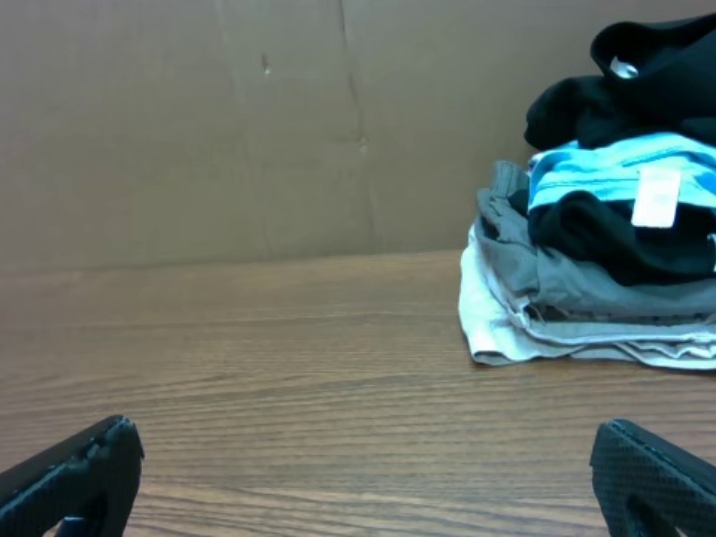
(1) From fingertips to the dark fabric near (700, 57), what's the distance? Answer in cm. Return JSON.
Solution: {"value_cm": 43.8}
